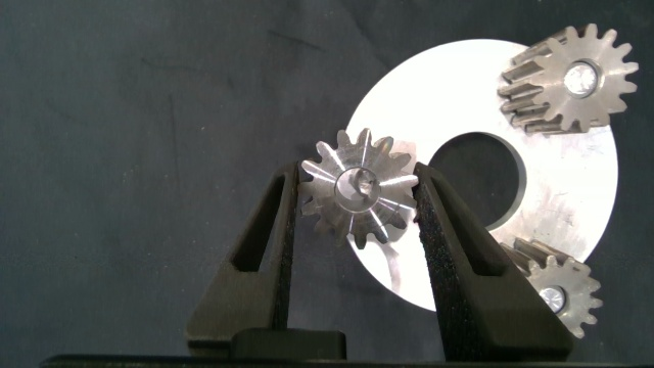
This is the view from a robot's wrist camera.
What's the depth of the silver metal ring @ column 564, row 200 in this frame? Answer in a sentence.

Along the camera's viewing axis, the silver metal ring @ column 564, row 200 is 16.2 centimetres out.

